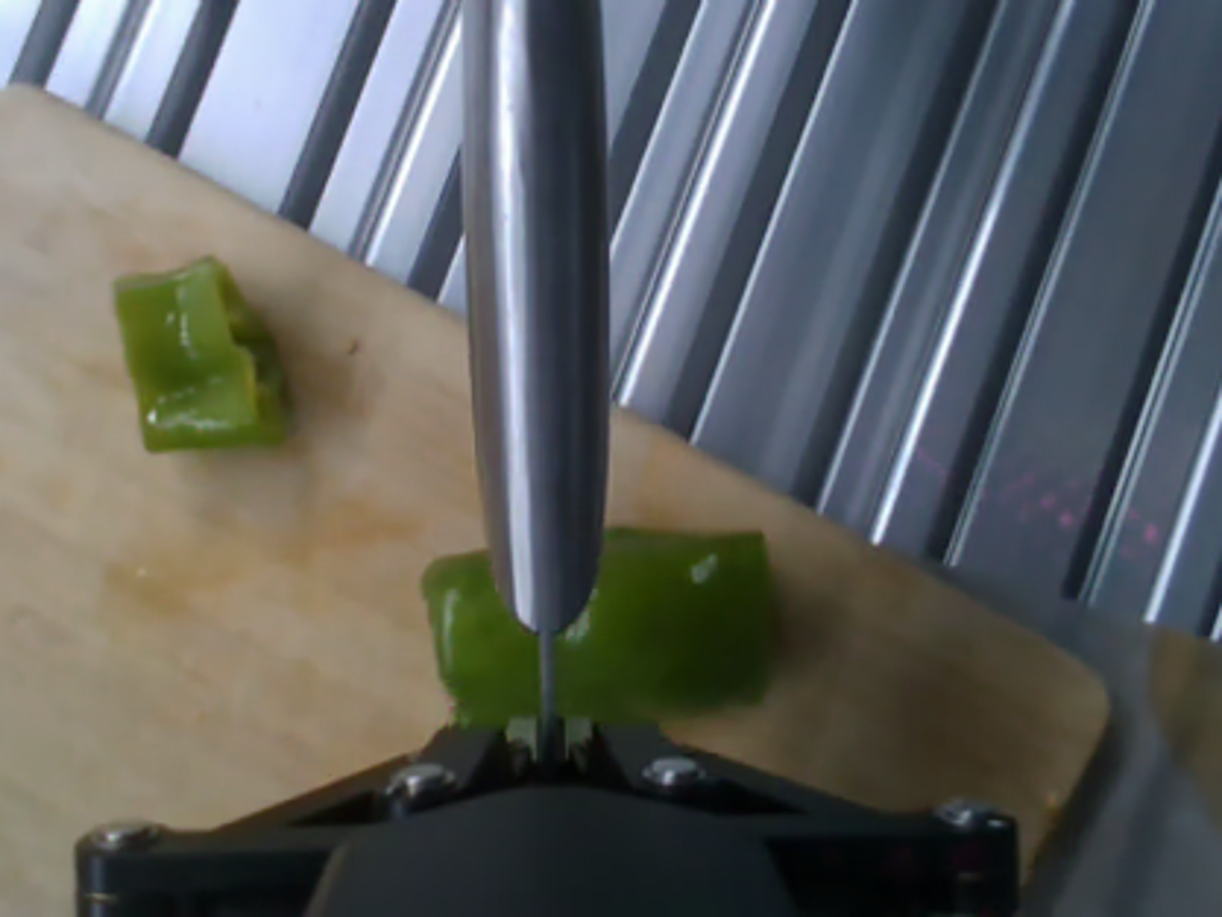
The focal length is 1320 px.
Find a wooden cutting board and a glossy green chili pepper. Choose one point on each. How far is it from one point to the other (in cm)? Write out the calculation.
Wooden cutting board: at (68, 634), depth: about 33.5 cm
Glossy green chili pepper: at (197, 341), depth: about 31.8 cm
Difference in the image plane: about 8.2 cm
Depth difference = 33.5 - 31.8 = 1.7 cm
Straight-line distance = sqrt(difference in the image plane^2 + depth difference^2) = sqrt(8.2^2 + 1.7^2) = 8.4 cm
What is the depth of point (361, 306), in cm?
34.4
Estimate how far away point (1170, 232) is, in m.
0.375
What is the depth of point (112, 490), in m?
0.338
